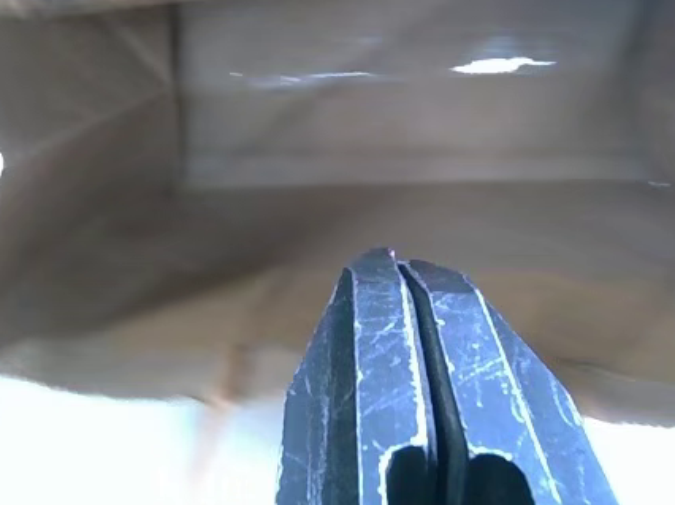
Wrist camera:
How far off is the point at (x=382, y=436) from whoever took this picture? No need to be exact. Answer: 6cm
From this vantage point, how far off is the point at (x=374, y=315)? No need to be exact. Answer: 7cm
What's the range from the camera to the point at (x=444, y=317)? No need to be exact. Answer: 7cm
